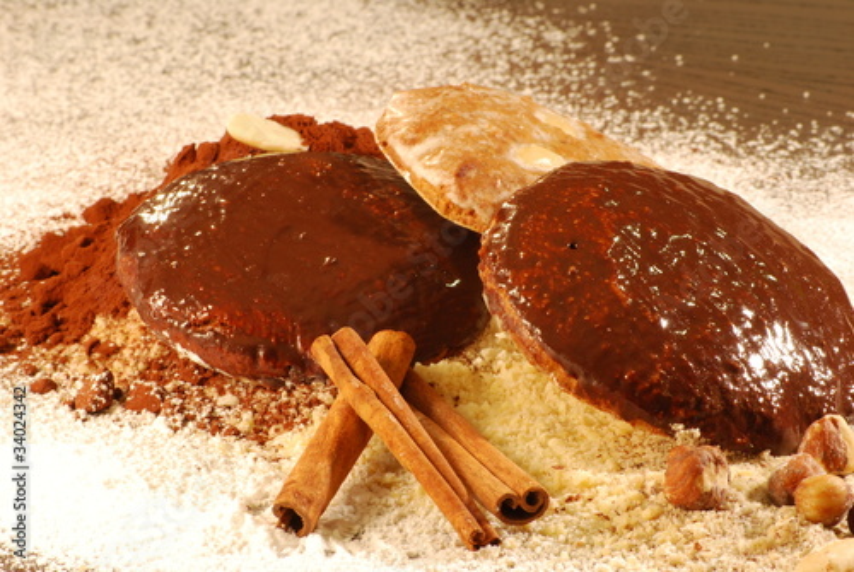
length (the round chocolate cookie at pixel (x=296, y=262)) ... 91 mm
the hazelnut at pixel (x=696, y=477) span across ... 14 mm
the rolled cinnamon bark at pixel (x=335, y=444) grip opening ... 11 mm
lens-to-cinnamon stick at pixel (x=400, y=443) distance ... 337 mm
